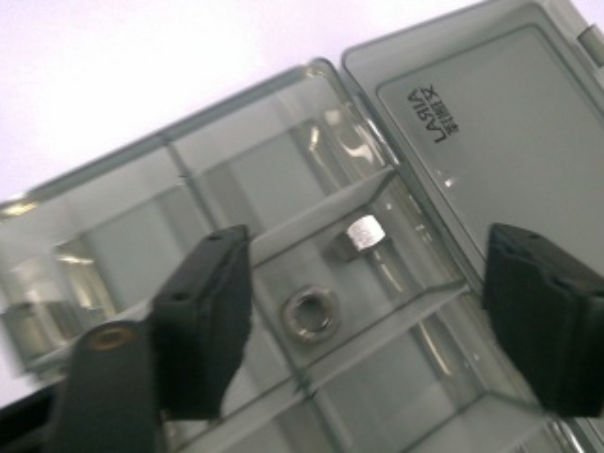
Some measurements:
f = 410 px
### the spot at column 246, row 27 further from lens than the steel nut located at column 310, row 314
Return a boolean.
true

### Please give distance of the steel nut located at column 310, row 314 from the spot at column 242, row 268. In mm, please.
78 mm

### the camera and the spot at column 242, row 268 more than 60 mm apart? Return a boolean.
true

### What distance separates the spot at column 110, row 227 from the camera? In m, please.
0.174 m

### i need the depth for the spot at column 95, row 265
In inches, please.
6.7 in

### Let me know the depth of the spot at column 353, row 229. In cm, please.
16.0 cm

